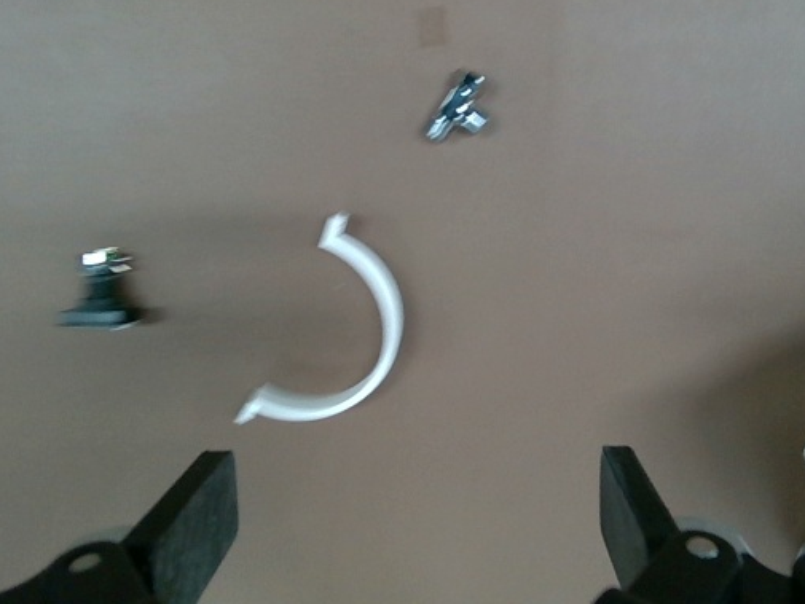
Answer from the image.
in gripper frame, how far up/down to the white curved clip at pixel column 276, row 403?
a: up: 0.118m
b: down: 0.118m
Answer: b
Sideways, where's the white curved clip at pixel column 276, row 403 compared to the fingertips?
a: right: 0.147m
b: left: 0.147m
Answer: b
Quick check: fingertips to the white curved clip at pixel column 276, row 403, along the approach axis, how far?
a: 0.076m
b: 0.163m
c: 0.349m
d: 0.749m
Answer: c
